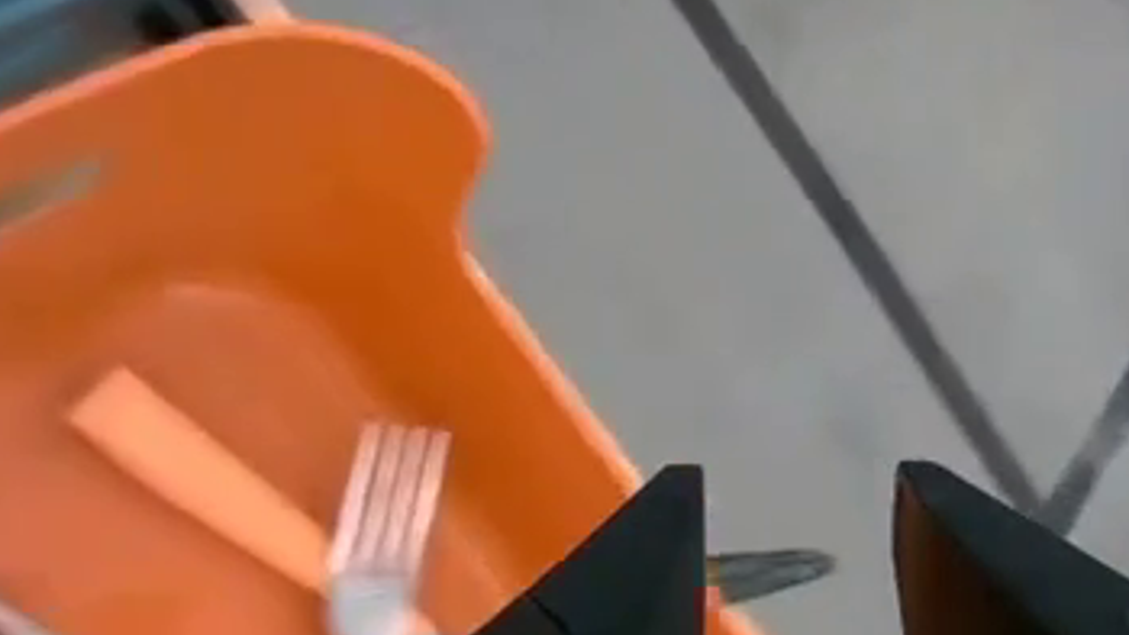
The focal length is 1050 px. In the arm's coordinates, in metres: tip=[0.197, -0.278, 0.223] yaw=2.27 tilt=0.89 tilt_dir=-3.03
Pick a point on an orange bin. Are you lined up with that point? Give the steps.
Orange bin: pixel (172, 288)
Going straight down, the gripper lands at: (280, 615)
Error right in the picture: about -0.042 m
Error up in the picture: about 0.082 m
Picture right, in the arm's axes = (cos(yaw), sin(yaw)) = (cos(2.27), sin(2.27)) = (-0.644, 0.765)
Picture up, in the arm's axes = (-sin(yaw), cos(yaw)) = (-0.765, -0.644)
Move = error right * picture right + error up * picture up = -0.042 * (-0.644, 0.765) + 0.082 * (-0.765, -0.644) = (-0.036, -0.085) m
Target = tip + move = (0.197, -0.278) + (-0.036, -0.085) = (0.161, -0.363) m
Length of the move = sqrt((-0.036)^2 + (-0.085)^2) = 0.092 m
Lined up (within 0.02 m)? 0.092 >= 0.02, so no
